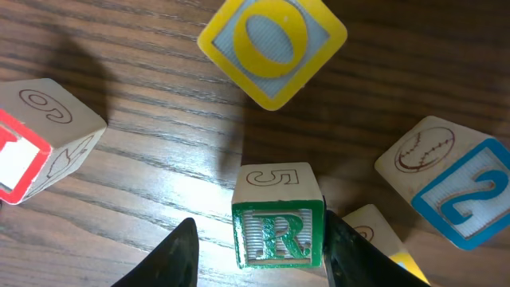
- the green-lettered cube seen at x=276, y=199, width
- About 2.9 cm
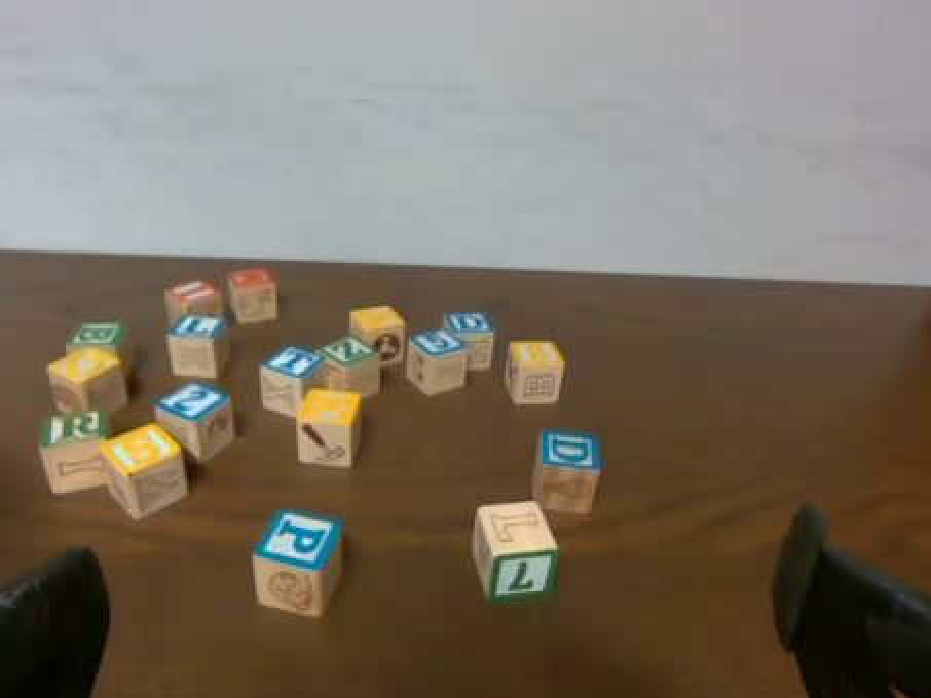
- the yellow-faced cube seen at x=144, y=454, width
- About 3.7 cm
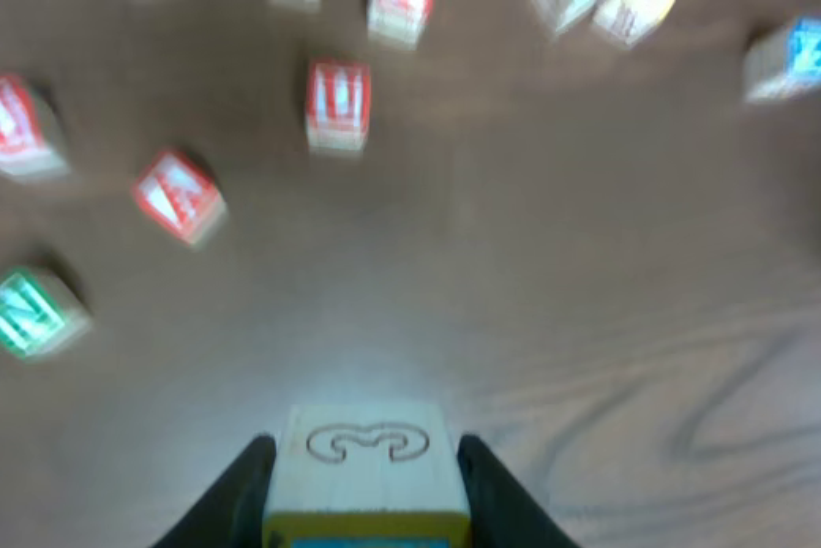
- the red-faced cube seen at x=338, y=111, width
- About 3.1 cm
